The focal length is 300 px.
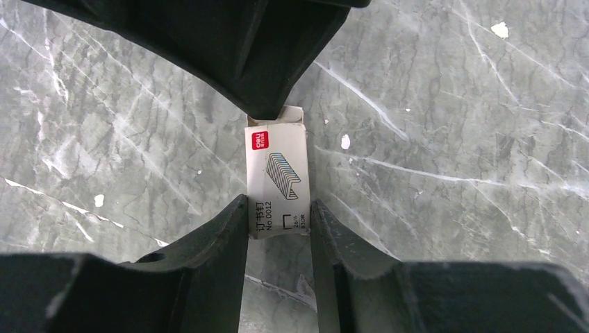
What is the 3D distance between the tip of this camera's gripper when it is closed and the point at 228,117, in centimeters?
5.9

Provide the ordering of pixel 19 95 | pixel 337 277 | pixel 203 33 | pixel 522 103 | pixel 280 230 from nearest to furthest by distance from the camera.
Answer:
pixel 337 277
pixel 203 33
pixel 280 230
pixel 522 103
pixel 19 95

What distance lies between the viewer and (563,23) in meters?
0.162

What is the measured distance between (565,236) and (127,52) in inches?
10.27

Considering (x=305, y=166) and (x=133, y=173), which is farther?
(x=133, y=173)

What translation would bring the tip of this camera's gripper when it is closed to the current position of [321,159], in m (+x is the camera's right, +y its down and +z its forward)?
(0.021, -0.022, 0.013)

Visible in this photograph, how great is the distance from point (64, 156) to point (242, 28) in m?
0.149

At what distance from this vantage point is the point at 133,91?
0.178 m

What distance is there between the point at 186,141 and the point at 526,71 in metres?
0.190

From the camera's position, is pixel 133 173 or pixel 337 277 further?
pixel 133 173

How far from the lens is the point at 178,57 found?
9.8 cm

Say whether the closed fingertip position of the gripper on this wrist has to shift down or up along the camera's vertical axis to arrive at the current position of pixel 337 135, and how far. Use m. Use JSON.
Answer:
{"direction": "up", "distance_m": 0.035}

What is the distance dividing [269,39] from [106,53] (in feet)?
0.445

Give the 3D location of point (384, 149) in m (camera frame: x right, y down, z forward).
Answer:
(0.048, -0.010, 0.160)

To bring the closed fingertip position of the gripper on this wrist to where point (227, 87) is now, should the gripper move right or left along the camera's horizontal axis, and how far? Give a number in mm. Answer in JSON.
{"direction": "left", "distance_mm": 20}

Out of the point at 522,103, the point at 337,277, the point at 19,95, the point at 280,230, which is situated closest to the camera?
the point at 337,277

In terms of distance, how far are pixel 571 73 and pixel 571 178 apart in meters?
0.056

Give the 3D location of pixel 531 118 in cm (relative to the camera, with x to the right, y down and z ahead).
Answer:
(12.5, -2.6, 15.6)

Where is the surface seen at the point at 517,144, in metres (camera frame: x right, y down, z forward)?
(0.117, -0.012, 0.155)

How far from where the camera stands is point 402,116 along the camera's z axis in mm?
162

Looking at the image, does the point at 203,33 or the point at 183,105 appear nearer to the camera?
the point at 203,33

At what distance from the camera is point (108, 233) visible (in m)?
0.166

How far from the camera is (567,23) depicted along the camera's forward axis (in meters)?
0.162

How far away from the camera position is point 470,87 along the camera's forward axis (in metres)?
0.161

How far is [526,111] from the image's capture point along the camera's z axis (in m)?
0.157

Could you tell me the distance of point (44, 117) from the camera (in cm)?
18.0

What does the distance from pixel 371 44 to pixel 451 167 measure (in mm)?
81
